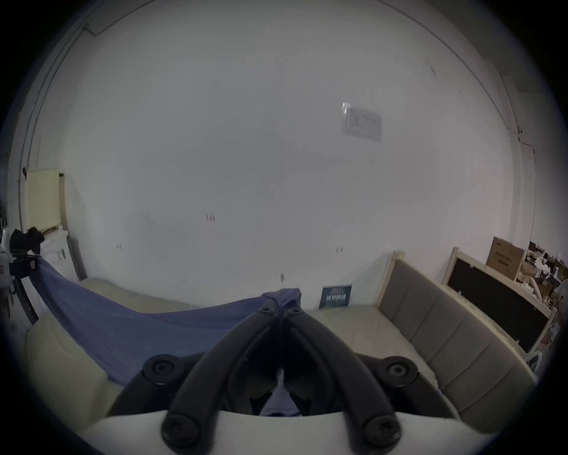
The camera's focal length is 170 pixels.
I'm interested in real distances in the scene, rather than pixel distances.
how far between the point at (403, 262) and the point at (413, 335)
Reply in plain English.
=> ~35.9 cm
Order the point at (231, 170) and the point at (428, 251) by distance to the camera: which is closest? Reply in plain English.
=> That's the point at (231, 170).
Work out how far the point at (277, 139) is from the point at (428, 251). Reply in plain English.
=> 118.1 cm or so.
